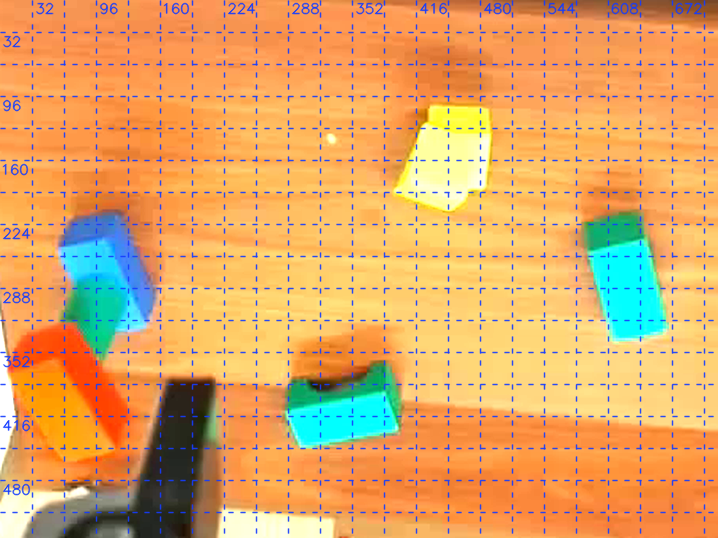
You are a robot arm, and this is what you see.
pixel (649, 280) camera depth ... 59 centimeters
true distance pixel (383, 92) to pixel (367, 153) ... 3 centimeters
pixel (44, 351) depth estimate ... 54 centimeters
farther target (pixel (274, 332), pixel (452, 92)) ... pixel (274, 332)
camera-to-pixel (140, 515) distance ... 12 centimeters
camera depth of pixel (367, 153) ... 59 centimeters
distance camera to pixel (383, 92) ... 57 centimeters
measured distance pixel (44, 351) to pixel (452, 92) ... 23 centimeters
